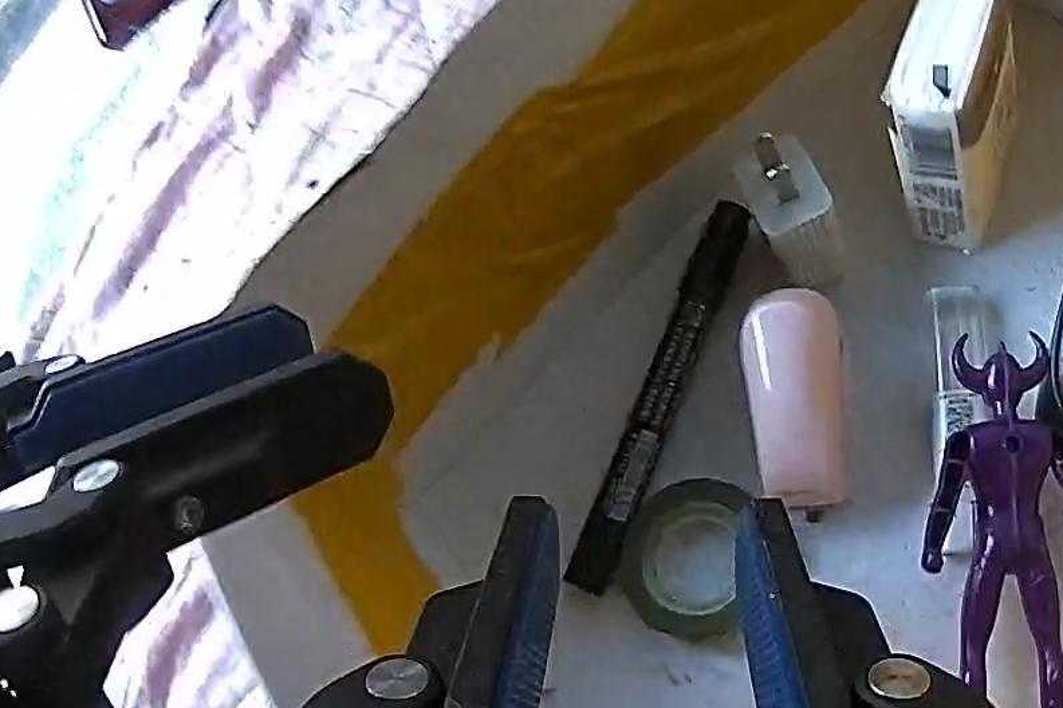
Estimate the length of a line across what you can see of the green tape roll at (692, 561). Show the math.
Actual size ≈ 4.7 cm
Edge pixels: (672, 636), (690, 478)
Size in the image = √((690 − 672)² + (636 − 478)²) = 159 px
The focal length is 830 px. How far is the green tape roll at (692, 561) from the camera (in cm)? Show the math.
Depth = focal length × actual size / size in the image = 830 × 4.7 / 159 = 24.5 cm
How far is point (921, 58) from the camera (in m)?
0.197
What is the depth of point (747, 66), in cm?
27.0
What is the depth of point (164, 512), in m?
0.094
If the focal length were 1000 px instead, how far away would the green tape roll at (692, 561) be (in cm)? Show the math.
Depth = focal length × actual size / size in the image = 1000 × 4.7 / 159 = 29.6 cm
